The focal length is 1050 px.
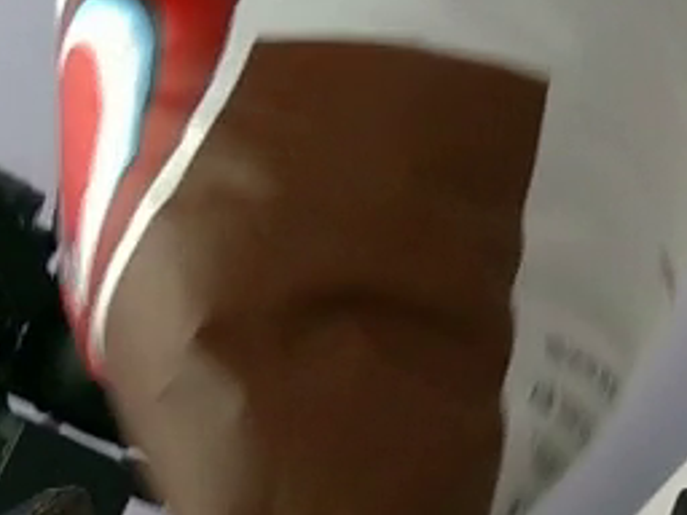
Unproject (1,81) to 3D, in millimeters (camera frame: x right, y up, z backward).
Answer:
(-179, 90, -571)

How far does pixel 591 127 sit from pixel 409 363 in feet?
0.116

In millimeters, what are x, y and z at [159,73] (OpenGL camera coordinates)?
(-20, 20, -118)

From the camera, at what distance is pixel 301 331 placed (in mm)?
102

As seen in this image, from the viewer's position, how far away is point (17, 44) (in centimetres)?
56.8

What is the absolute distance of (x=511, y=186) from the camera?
0.111m

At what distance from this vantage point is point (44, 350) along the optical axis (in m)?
0.314

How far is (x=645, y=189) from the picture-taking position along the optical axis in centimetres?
12.1

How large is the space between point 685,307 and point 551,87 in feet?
1.774

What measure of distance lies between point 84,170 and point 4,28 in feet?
1.569

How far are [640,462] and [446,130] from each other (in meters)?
0.571

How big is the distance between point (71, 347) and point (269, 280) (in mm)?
224

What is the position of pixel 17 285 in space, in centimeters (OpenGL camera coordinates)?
(-9.3, -0.9, -30.6)

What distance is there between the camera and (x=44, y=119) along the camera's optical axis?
0.576m

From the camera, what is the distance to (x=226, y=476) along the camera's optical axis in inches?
3.82

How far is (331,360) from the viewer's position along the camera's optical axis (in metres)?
0.100

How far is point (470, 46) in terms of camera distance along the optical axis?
0.112m

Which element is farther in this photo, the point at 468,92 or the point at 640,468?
the point at 640,468

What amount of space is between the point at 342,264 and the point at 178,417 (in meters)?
0.022
